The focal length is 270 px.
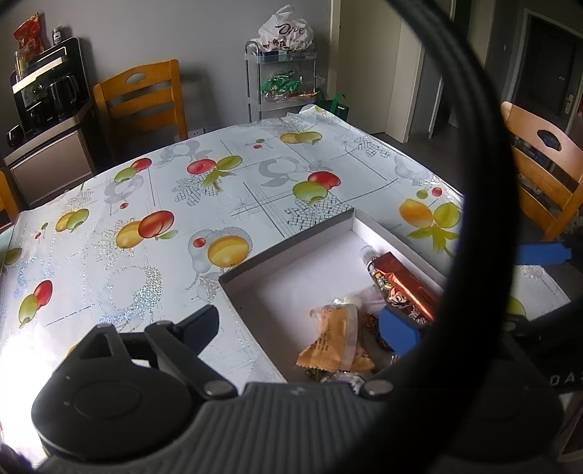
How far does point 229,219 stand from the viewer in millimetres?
380

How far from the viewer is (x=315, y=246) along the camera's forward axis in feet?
1.08

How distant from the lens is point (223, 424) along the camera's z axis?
45 mm

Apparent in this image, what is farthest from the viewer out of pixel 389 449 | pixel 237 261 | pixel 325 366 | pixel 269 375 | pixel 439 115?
pixel 439 115

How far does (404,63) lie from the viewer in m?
1.77

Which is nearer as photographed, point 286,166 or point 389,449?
point 389,449

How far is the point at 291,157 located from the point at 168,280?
0.32 m

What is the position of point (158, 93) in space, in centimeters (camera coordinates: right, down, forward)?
(-64.5, -70.2, 100.8)

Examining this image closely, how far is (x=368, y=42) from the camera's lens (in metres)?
1.54

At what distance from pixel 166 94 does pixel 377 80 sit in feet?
5.37

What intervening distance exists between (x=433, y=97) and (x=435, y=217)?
93.57 inches

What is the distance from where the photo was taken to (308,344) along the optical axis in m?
0.25

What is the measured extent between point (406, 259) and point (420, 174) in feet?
0.65

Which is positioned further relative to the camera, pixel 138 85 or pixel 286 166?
pixel 138 85

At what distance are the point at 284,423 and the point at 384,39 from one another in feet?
7.71

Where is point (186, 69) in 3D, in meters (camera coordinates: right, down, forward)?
(-0.553, -0.872, 1.078)

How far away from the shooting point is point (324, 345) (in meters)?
0.20

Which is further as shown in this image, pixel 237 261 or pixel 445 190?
pixel 445 190

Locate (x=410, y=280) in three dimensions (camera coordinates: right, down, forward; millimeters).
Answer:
(116, 38, 255)

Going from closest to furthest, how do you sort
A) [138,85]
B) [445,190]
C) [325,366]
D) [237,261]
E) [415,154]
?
[325,366] < [237,261] < [445,190] < [138,85] < [415,154]

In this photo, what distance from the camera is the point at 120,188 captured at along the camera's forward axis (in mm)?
443

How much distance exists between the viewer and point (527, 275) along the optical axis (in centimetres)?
30.3

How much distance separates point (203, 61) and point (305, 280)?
4.373 ft
